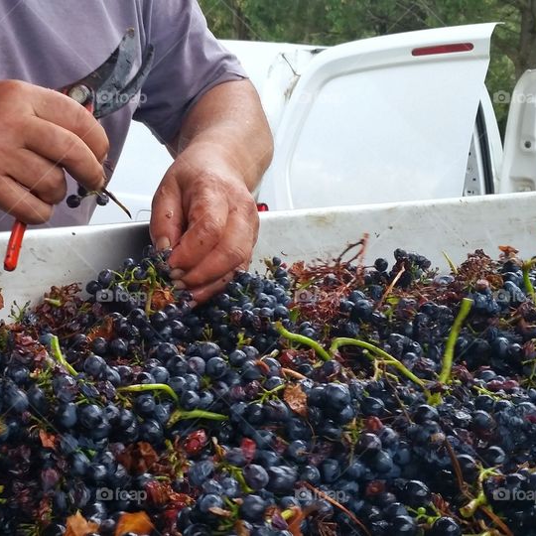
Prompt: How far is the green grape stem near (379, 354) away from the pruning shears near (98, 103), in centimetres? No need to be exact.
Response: about 29 centimetres

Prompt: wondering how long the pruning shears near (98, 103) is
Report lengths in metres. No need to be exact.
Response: about 0.20 metres

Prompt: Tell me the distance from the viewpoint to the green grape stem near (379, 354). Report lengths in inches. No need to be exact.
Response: about 35 inches

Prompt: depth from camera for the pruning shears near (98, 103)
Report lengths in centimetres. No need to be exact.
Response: about 100 centimetres

